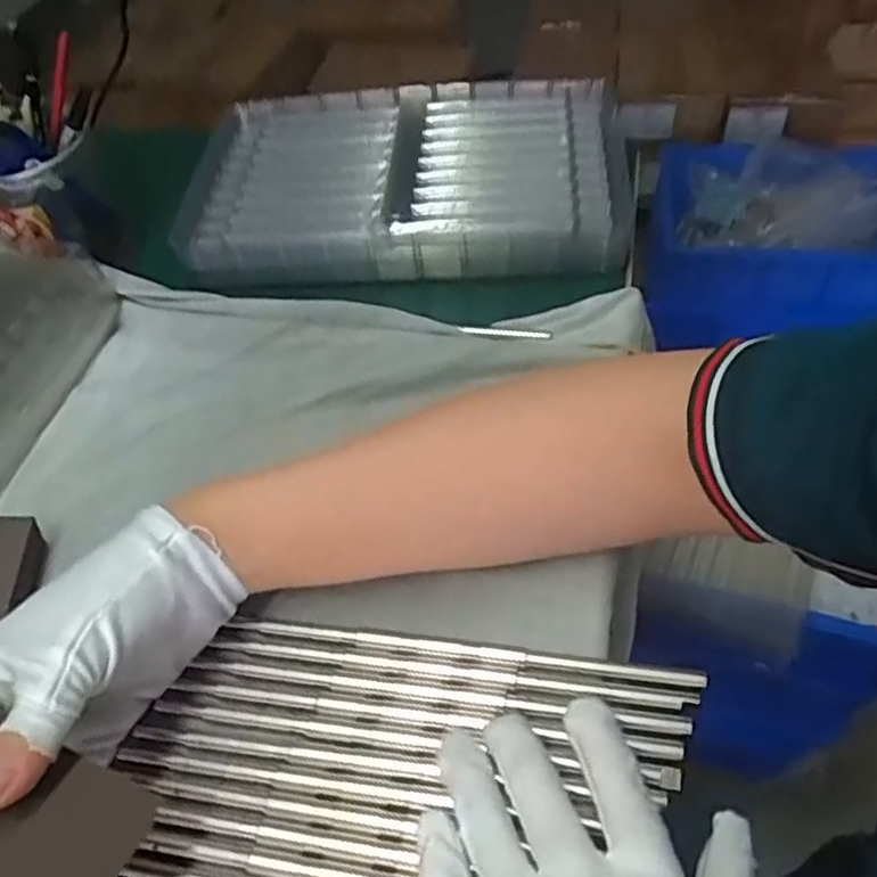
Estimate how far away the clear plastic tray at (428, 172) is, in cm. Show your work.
Opposite edges: (185, 192), (629, 172)
Physical span ~ 29.6 cm
Span in the image = sqrt((629 - 185)**2 + (192 - 172)**2) = 444 px
Focal length ~ 780 px
Distance from the camera = focal length * physical span / span in the image = 780 * 29.6 / 444 = 52.0 cm
